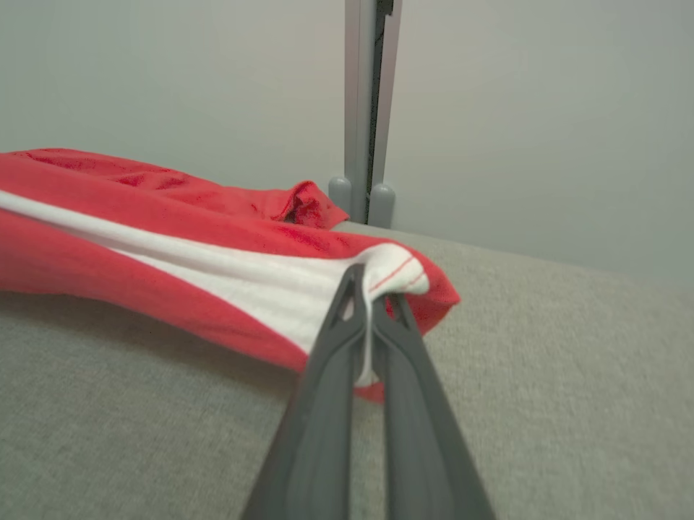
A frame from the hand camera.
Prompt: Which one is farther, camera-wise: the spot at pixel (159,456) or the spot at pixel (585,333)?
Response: the spot at pixel (585,333)

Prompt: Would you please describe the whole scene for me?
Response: A two-fingered gripper is holding the end of a red and white piece of fabric. The fabric stretches off to the left above a grey, textured surface. Behind it are pale, plain panels with a vertical gap between them.

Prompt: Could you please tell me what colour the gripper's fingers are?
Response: The gripper's fingers are dark grey.

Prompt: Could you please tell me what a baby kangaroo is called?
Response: A joey

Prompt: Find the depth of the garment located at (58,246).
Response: approx. 5.8in

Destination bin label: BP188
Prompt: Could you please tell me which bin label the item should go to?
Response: The item should go to the bin labelled BP188.

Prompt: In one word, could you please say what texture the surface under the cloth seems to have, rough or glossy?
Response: Rough

